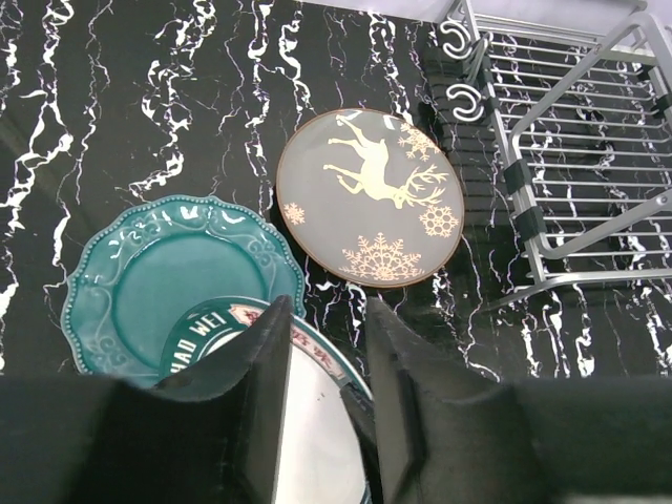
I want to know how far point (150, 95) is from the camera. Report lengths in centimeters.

44.8 centimetres

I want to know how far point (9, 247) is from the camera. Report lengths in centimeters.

36.4 centimetres

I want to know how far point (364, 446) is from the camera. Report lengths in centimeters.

21.6 centimetres

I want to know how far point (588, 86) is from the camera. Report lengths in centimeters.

64.2 centimetres

